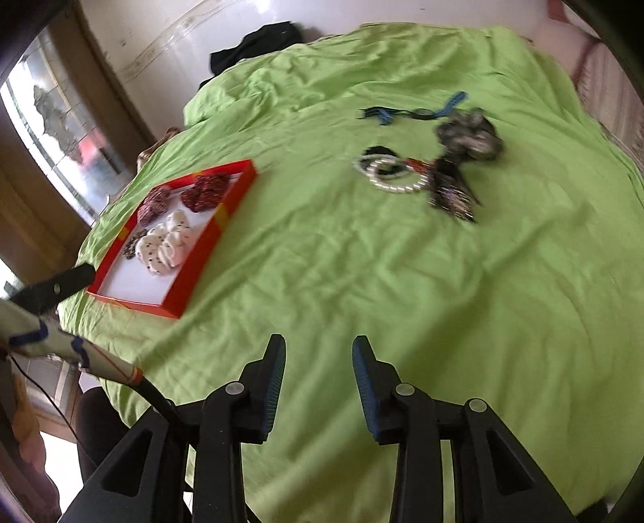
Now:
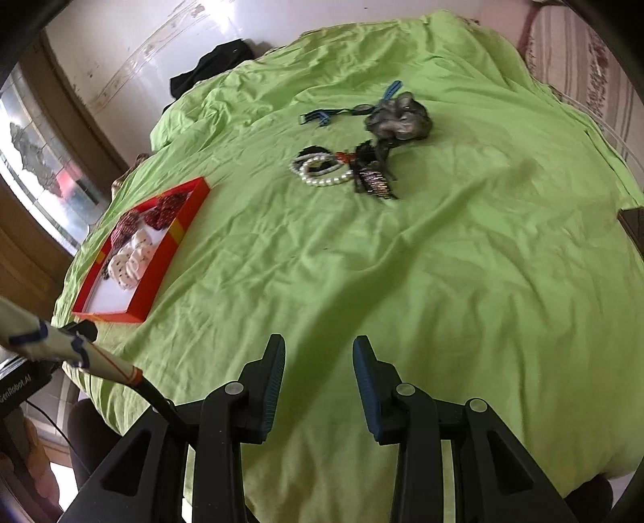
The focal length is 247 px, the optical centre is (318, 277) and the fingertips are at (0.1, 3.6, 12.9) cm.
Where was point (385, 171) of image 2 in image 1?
[468, 192]
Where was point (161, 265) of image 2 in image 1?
[202, 254]
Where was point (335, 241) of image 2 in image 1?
[416, 260]
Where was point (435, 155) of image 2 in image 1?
[504, 181]
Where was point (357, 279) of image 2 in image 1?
[451, 309]
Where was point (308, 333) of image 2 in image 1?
[399, 358]
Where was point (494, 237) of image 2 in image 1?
[559, 279]
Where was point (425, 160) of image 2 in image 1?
[496, 184]
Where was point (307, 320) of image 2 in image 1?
[397, 345]
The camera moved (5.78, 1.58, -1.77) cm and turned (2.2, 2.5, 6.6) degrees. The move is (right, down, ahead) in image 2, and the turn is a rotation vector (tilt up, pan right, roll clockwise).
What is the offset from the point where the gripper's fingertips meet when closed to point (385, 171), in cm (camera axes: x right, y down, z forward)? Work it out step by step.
Match in image 1: (468, 192)
Lens distortion: too large to triangulate
Depth ≈ 22.6 cm
Right of the camera ≈ 6.8 cm
Down from the camera ≈ -10.7 cm
From the fingertips = (right, down, depth) − fingertips = (6.8, -10.7, 22.6) − (0.1, 3.6, 12.9) = (6.7, -14.3, 9.7) cm
Would closing now pinch that exact spot? no
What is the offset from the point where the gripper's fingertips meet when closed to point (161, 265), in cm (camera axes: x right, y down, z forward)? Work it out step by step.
Match in image 1: (202, 254)
Lens distortion: too large to triangulate
Depth ≈ 27.4 cm
Right of the camera ≈ -20.4 cm
Down from the camera ≈ -1.6 cm
From the fingertips = (right, down, depth) − fingertips = (-20.4, -1.6, 27.4) − (0.1, 3.6, 12.9) = (-20.5, -5.2, 14.5) cm
Would closing now pinch that exact spot? no
